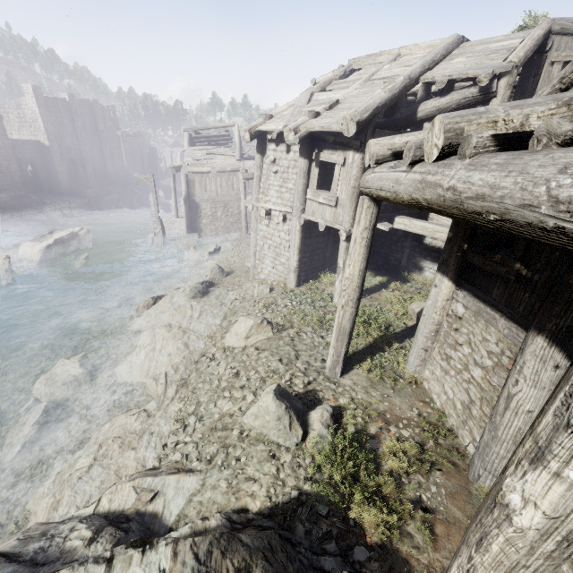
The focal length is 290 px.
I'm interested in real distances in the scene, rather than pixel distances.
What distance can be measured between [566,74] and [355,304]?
15.0 ft

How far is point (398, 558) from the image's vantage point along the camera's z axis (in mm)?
3760

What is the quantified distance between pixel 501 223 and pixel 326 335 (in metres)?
6.95

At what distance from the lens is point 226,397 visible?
6766mm

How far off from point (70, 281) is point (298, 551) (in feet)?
64.6

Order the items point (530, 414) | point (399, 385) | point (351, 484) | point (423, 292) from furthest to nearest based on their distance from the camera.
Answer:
1. point (423, 292)
2. point (399, 385)
3. point (351, 484)
4. point (530, 414)

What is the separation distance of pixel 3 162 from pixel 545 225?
4681cm

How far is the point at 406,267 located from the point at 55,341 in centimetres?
1529

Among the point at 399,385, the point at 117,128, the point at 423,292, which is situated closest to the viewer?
the point at 399,385

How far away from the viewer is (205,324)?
34.0 feet

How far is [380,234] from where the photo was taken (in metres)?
13.9

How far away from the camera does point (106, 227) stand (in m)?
30.6

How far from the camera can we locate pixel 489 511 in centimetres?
188

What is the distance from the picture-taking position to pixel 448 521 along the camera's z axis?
4176mm

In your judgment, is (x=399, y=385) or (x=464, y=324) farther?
(x=399, y=385)

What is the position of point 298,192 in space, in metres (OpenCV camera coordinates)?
(0.44, -3.45, 10.46)

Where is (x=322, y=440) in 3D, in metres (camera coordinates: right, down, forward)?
(0.61, 2.58, 4.82)

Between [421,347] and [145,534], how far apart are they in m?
6.20

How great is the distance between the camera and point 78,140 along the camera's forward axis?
4097 centimetres

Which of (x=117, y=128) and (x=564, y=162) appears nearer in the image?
(x=564, y=162)

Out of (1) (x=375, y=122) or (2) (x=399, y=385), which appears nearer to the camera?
(2) (x=399, y=385)

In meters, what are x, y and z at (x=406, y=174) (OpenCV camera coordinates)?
(1.45, -1.36, 3.46)

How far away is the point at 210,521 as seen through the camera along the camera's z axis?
12.9 ft
